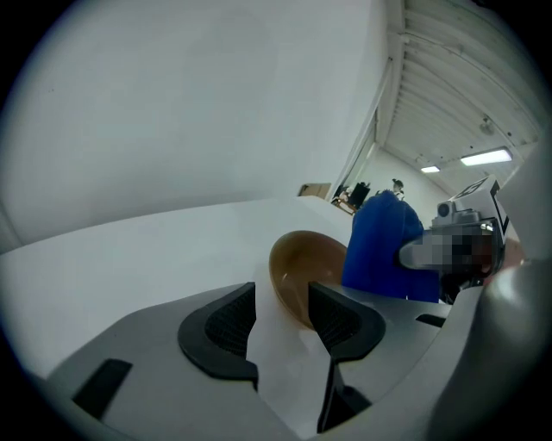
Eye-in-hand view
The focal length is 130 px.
- distance camera to point (328, 175): 1026 mm.
- point (271, 119) ↔ point (186, 177) distance: 288 mm.
- nearest pick (point (289, 127), point (218, 284)): Point (218, 284).
- point (186, 177) z distance from camera: 260 mm.
- point (218, 284) to point (378, 137) straight line: 4871 mm.
- depth of point (250, 103): 258 mm.
- distance camera to point (378, 137): 2953 mm.
